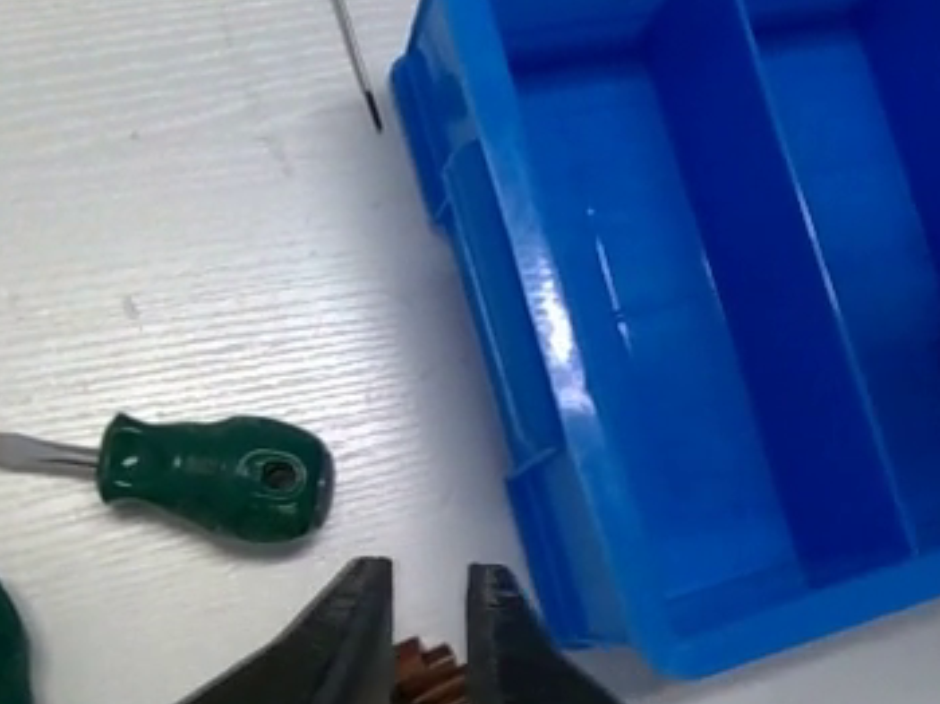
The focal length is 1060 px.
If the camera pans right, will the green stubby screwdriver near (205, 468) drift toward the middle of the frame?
No.
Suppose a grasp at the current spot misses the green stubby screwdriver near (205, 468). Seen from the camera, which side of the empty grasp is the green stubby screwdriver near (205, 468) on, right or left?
Left.
